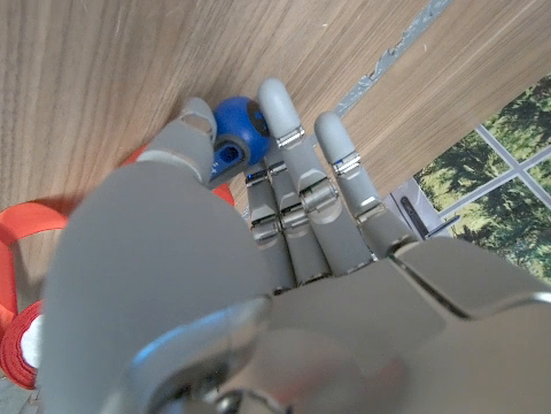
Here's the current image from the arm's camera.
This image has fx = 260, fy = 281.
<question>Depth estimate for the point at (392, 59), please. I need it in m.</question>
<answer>0.240 m</answer>
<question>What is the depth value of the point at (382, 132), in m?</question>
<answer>0.326 m</answer>
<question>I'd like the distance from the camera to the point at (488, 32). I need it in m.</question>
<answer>0.255 m</answer>
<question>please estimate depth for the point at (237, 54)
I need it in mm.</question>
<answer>190 mm</answer>
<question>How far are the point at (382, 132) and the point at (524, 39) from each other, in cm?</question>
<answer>16.7 cm</answer>
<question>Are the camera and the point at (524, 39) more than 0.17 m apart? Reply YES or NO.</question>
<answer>YES</answer>
